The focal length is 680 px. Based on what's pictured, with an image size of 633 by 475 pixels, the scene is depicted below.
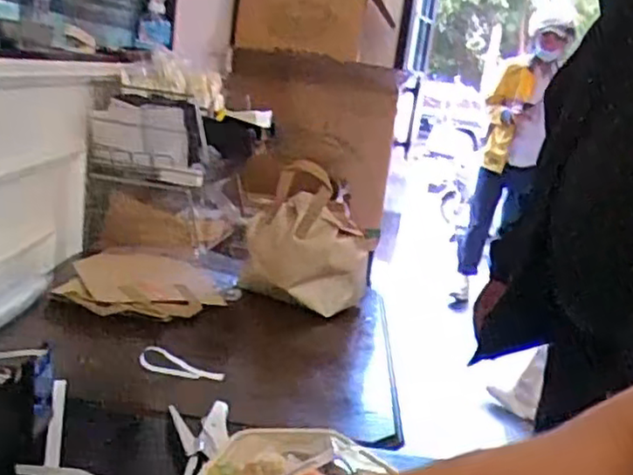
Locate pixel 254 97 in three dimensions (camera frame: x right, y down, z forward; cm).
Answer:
(-19.0, -42.8, 206.8)

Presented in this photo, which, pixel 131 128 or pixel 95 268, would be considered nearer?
pixel 95 268

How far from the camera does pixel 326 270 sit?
128.1 centimetres

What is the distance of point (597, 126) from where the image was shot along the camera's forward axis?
42.62 inches

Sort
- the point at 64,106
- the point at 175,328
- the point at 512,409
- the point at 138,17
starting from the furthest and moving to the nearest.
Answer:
the point at 512,409 > the point at 138,17 > the point at 64,106 > the point at 175,328

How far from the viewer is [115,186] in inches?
58.23

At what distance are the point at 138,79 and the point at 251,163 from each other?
36.2 cm

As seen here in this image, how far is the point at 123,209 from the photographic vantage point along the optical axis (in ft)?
4.992

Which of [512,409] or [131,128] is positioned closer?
[131,128]

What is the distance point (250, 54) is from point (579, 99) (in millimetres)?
1015

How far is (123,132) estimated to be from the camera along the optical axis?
1.453m

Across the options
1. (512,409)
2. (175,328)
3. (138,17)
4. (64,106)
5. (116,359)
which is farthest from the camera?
(512,409)

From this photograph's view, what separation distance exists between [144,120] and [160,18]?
620 millimetres

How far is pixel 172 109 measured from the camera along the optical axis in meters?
1.448

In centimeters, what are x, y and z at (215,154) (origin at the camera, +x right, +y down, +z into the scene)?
(-23.8, -19.6, 159.1)

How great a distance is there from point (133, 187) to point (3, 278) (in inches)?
17.39

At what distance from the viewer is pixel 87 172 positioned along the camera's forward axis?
1435mm

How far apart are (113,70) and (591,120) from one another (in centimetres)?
99.7

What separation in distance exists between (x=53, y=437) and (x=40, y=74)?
0.595 metres

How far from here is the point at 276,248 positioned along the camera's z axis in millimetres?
1249

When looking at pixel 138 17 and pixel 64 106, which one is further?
pixel 138 17

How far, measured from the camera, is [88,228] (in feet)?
4.960

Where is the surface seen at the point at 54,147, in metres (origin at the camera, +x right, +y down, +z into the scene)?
(-0.506, -0.174, 1.305)
